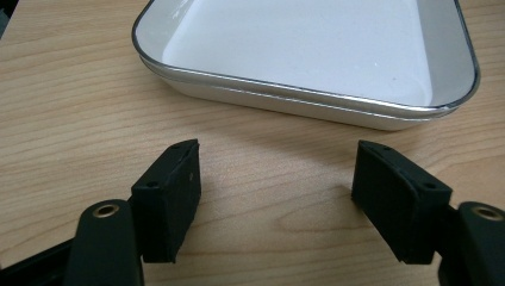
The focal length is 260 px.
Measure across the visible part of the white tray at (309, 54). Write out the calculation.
Real size ≈ 13.9 cm
Opposite edges: (145, 65), (478, 65)
Size in the image = 478 − 145 = 333 px
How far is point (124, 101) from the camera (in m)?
0.131
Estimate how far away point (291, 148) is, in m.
0.118
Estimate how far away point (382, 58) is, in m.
0.140
